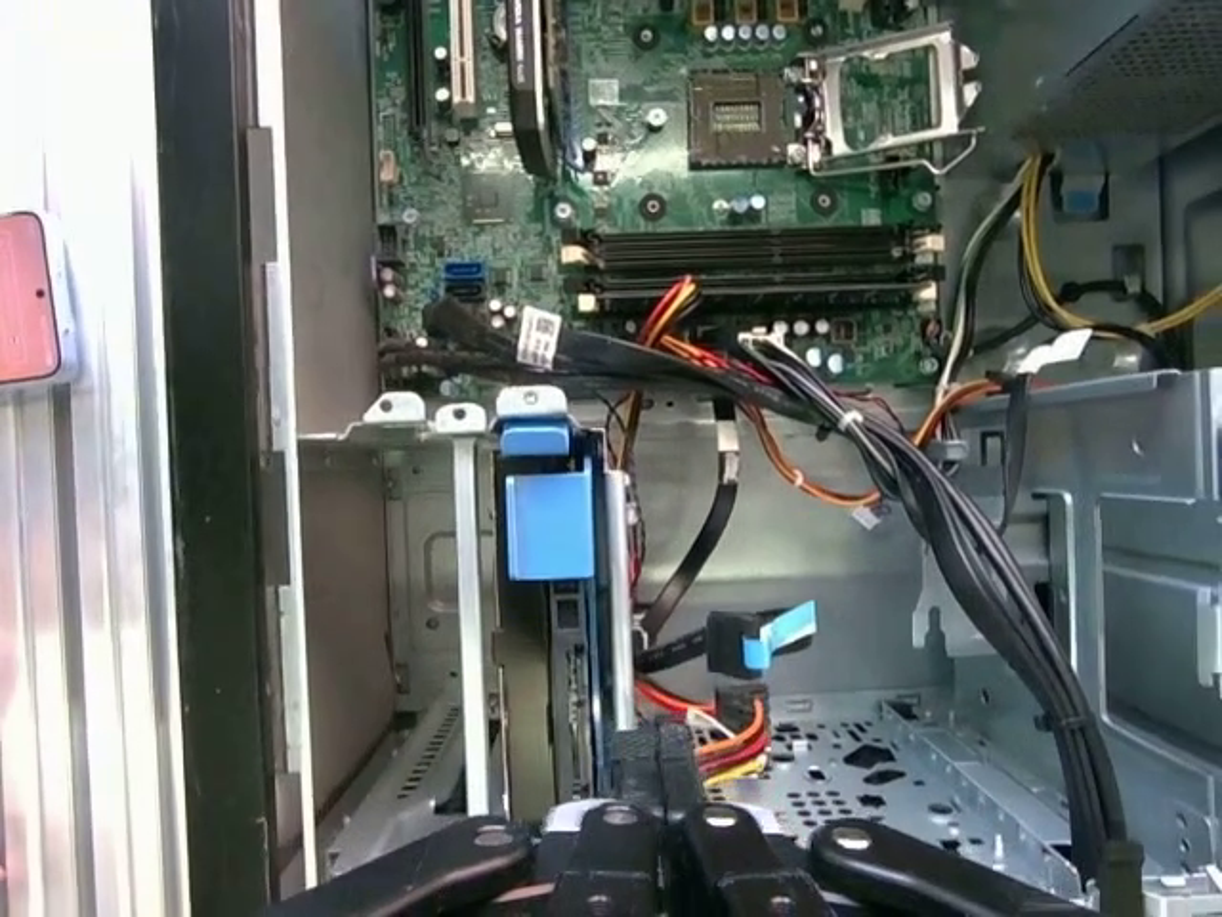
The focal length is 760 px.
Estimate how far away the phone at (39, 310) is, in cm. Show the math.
Real size ≈ 7.5 cm
Edges: (39, 214), (39, 384)
Size in pixels = 384 - 214 = 170 px
Distance = focal length * real size / size in pixels = 760 * 7.5 / 170 = 33.5 cm
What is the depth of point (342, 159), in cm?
29.0
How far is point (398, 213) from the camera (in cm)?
32.7
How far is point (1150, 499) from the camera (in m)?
0.21
